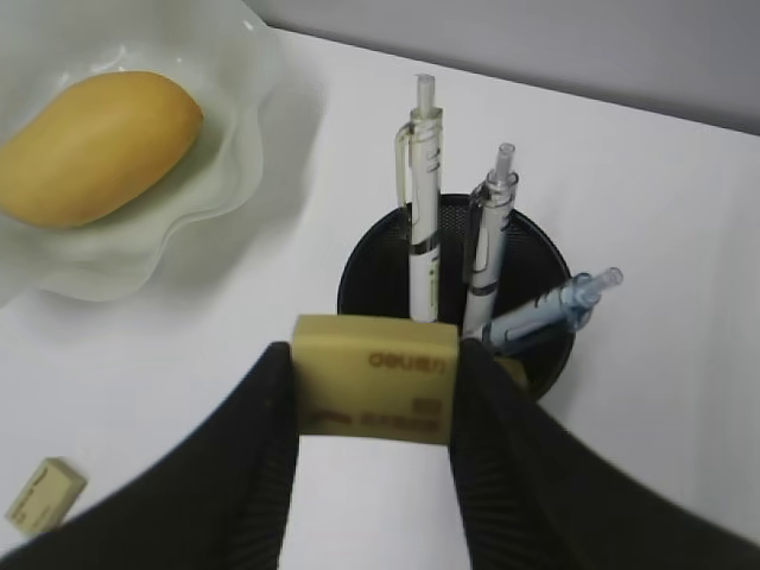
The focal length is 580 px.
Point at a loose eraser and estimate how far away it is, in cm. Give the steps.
Location: (44, 495)
Endpoints: (26, 485), (66, 513)
Apparent span = sqrt((66 - 26)^2 + (513 - 485)^2) = 49 px
True span ≈ 2.4 cm
Depth = focal length * true span / apparent span = 580 * 2.4 / 49 = 28.4 cm
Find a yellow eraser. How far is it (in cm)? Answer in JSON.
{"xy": [373, 381], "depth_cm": 10.7}
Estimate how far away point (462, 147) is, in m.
0.323
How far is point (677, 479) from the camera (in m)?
0.267
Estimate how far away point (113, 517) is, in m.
0.065
